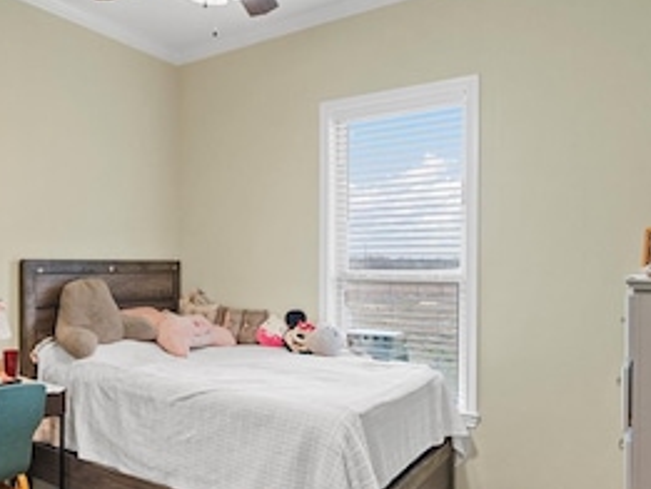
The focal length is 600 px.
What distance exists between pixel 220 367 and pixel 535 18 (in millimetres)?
2403

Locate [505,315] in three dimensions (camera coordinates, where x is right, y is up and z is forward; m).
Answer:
(0.87, -0.38, 3.53)

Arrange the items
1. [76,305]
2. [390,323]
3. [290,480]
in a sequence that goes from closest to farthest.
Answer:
[290,480]
[76,305]
[390,323]

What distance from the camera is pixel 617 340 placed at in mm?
3297

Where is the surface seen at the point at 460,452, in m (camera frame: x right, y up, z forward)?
(0.67, -1.14, 3.55)

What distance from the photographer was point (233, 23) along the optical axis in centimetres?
407

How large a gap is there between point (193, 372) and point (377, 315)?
1355 millimetres

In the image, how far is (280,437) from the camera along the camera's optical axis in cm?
237

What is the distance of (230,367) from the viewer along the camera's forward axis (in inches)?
126

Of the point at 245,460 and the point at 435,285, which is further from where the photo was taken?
the point at 435,285

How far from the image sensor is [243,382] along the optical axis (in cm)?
279

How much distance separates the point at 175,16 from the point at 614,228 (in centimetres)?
274

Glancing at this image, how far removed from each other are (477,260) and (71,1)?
2.79 metres

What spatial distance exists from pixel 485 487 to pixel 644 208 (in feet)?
5.25

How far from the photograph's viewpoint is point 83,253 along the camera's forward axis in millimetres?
3623

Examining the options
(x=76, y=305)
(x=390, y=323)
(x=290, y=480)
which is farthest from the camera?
(x=390, y=323)

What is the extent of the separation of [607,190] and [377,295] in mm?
1287

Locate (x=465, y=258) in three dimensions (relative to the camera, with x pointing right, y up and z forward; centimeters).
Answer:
(70, -9, 363)

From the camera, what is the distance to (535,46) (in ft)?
11.4

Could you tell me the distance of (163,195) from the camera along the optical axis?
437cm

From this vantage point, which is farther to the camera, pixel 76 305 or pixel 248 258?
pixel 248 258

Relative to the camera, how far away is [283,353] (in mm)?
3677

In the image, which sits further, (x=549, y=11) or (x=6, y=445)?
(x=549, y=11)
